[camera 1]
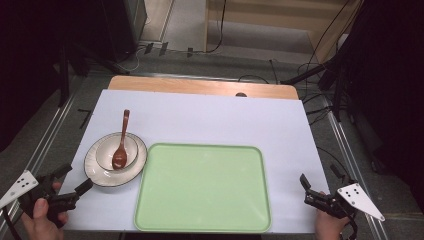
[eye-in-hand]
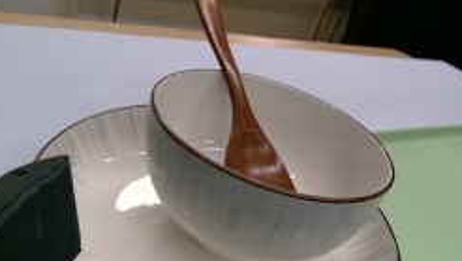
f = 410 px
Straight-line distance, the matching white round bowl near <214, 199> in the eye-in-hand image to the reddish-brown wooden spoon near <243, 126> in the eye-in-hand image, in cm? 7.2
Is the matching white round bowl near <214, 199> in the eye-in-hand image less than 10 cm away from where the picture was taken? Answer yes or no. No
